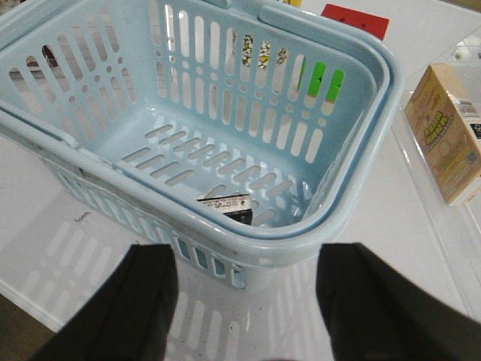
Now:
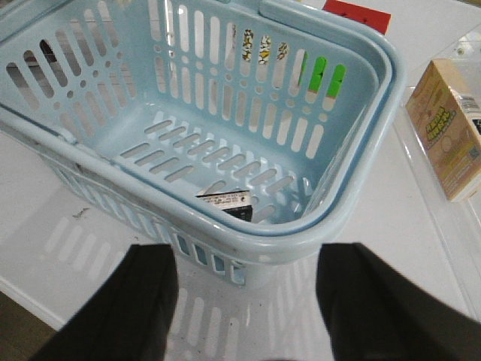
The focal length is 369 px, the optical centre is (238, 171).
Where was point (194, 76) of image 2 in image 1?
[194, 81]
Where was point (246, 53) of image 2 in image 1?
[246, 58]
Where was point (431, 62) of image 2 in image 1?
[429, 66]
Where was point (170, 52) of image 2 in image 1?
[170, 57]
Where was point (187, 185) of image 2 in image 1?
[188, 189]
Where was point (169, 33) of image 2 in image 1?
[169, 38]
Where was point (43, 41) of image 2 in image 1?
[45, 47]
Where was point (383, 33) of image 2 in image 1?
[381, 38]
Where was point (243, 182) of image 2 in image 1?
[243, 186]
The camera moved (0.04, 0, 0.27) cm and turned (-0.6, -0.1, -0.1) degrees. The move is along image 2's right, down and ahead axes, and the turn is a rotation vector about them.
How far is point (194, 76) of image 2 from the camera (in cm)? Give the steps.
In image 1: (194, 81)
Lens distortion: small
Without the rotation = (194, 81) rotated by (0.6, 0.1, 0.1) degrees = (195, 77)
Shift in x = 195 - 194 = 1 px, too small to triangulate
Depth by eye ≈ 44.0 cm
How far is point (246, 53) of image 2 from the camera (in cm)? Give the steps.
In image 1: (246, 58)
Lens distortion: small
Without the rotation = (246, 58) rotated by (0.6, 0.1, 0.1) degrees = (247, 54)
Shift in x = 247 - 246 = 1 px, too small to triangulate
Depth by eye ≈ 37.9 cm
